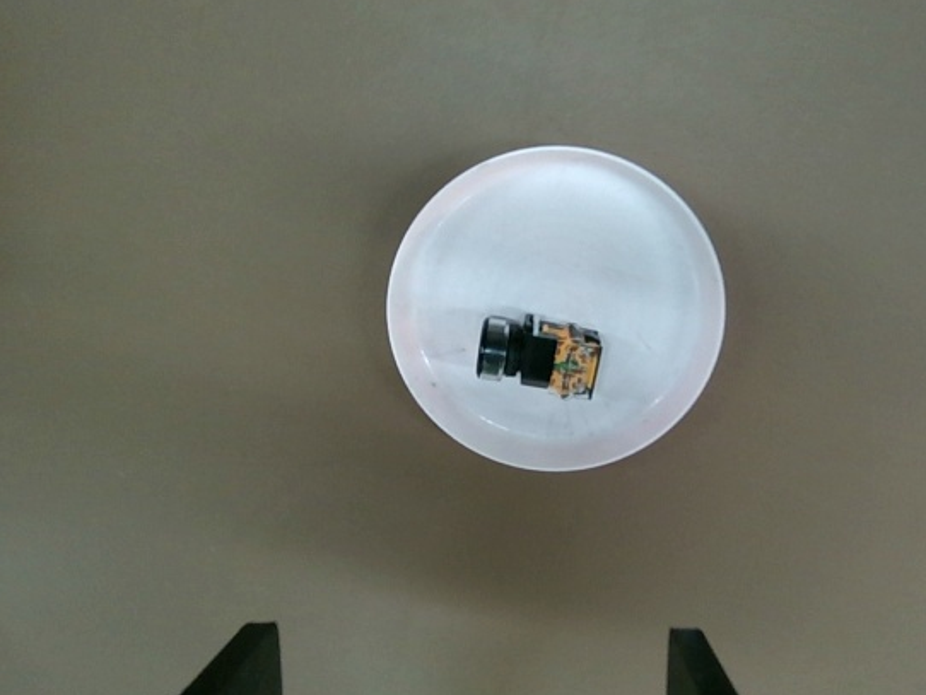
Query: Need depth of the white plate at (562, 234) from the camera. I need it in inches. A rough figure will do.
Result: Approximately 14 inches.
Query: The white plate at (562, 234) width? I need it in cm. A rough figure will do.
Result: Close to 18 centimeters.
